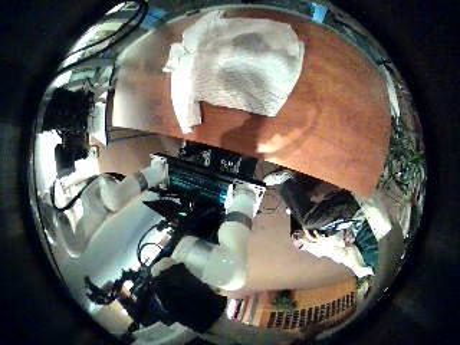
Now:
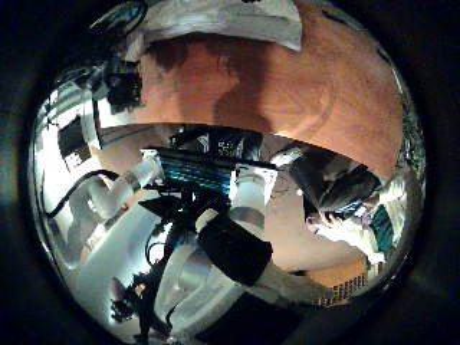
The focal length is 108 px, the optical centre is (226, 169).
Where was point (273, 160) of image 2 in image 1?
[266, 179]
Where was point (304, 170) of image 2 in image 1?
[292, 190]
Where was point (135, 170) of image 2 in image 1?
[145, 172]
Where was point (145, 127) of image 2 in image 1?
[150, 131]
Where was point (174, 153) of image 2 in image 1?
[181, 162]
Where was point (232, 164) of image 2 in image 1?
[230, 178]
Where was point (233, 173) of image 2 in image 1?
[230, 186]
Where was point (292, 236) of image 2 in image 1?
[279, 253]
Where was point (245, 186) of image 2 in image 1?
[239, 197]
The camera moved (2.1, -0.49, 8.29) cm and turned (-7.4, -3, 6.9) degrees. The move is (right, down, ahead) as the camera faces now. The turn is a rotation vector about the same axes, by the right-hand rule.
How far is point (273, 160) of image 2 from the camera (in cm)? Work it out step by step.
In image 1: (266, 179)
Lens distortion: small
Corrected for the turn = (266, 179) rotated by (7.4, 3, -6.9) degrees = (273, 160)
Disparity in x = 273 - 273 = 0 px, too small to triangulate
Estimated depth: about 92.3 cm
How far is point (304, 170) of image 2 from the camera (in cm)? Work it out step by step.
In image 1: (292, 190)
Lens distortion: too large to triangulate
Estimated depth: about 65.0 cm
